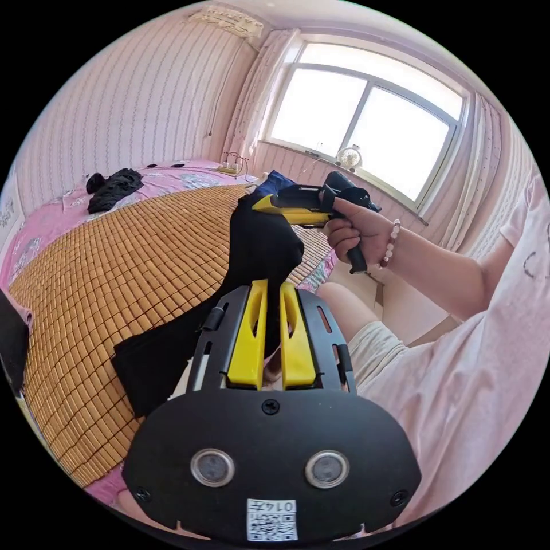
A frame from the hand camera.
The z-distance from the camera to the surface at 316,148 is 158.4 cm.
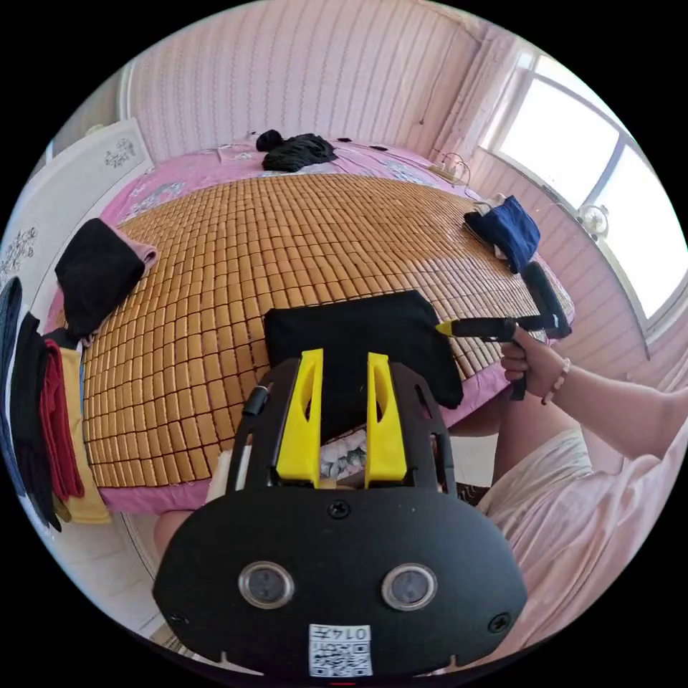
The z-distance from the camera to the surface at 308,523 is 4.2 cm.
